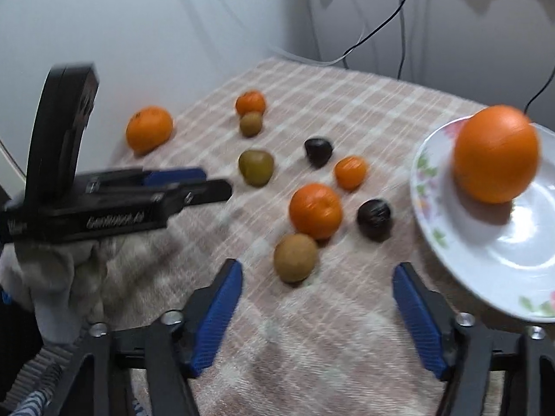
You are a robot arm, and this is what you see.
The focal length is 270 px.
**Question:** Could you check if the flowered white plate at (x=542, y=256) is to the left or right of the smaller tan round fruit at (x=297, y=250) in this image?
**Answer:** right

**Question:** Based on the photo, is the greenish-brown round fruit at (x=256, y=165) narrow enough to grip with fingers that open to 0.01 m? (yes/no)
**Answer:** No.

**Question:** in the image, relative to the large orange at (x=498, y=149), is the smaller tan round fruit at (x=297, y=250) left or right?
**Answer:** left

**Question:** Does the smaller tan round fruit at (x=297, y=250) stay within the width that fits between gripper fingers opened to 0.01 m? (yes/no)
**Answer:** No.

**Question:** Is the greenish-brown round fruit at (x=256, y=165) at a smaller or larger distance from the camera than the large orange at (x=498, y=149)? Say closer or farther.
**Answer:** farther

**Question:** which way does the greenish-brown round fruit at (x=256, y=165) move in the image to get to the smaller tan round fruit at (x=297, y=250), up or down?
**Answer:** down

**Question:** The greenish-brown round fruit at (x=256, y=165) doesn't move. Which way, right or left, does the large orange at (x=498, y=149) need to travel in the image to reach it?
**Answer:** left

